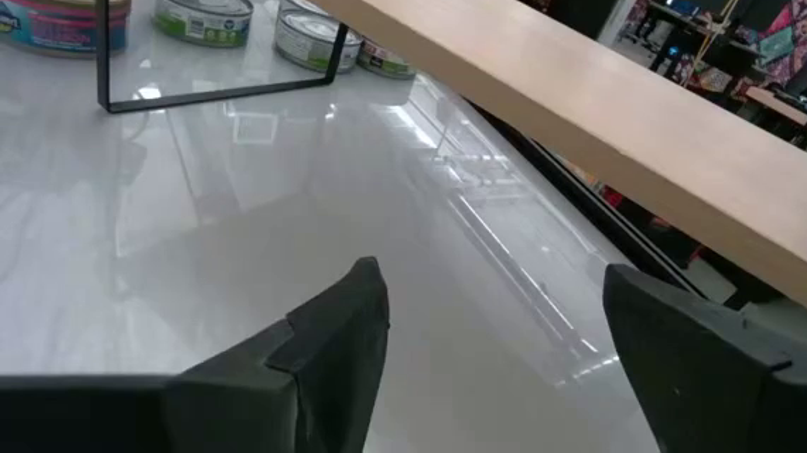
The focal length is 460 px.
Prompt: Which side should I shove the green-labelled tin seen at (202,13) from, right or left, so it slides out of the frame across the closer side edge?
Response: right

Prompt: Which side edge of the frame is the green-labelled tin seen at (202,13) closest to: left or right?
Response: left

